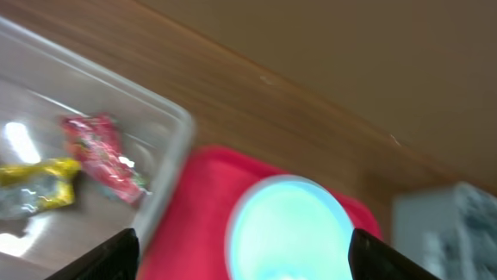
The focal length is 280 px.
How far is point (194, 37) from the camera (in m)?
0.432
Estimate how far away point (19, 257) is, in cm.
26.1
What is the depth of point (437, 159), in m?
0.536
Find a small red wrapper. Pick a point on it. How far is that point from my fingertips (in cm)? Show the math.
Where the fingertips would meet: pixel (243, 242), depth: about 9.5 cm
Small red wrapper: pixel (94, 147), depth: about 29.9 cm
Ahead = object depth - fingertip depth = 29.9 - 9.5 = 20.4 cm
Right of the fingertips: about -16.3 cm
Down from the fingertips: about -3.0 cm
Straight-line distance = sqrt(ahead^2 + right^2 + down^2) = sqrt(20.4^2 + (-16.3)^2 + (-3.0)^2) = 26.3 cm
